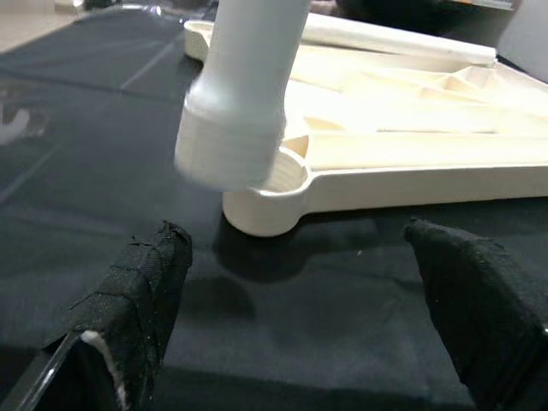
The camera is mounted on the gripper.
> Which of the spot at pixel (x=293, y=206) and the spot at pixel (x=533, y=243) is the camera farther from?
spot at pixel (x=533, y=243)
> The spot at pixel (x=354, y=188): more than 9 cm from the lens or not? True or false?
true
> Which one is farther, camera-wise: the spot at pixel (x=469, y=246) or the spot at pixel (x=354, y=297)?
spot at pixel (x=354, y=297)
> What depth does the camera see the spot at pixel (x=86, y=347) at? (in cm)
5.6
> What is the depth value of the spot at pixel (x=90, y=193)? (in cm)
18.9
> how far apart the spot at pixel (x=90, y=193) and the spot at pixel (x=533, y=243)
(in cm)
26.4
